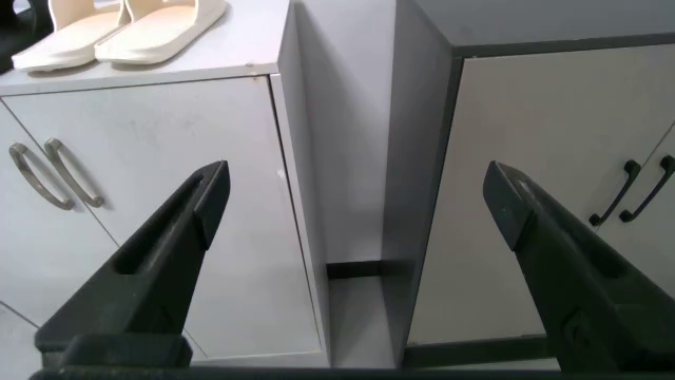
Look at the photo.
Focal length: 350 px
Check: the spot at pixel (502, 154) nearer than 100 centimeters to camera?
Yes.
